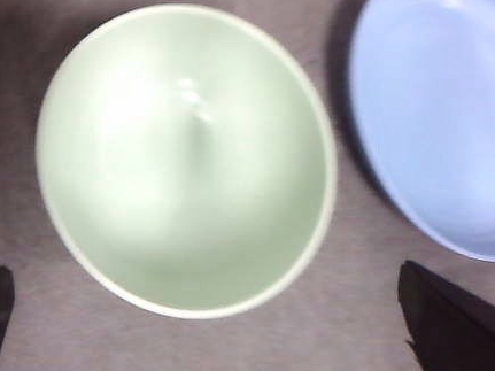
How far from the tips of my gripper is the plate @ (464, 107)?

29.6 cm.

How far from the tips of my gripper is the bowl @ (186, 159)?

About 15.7 cm.

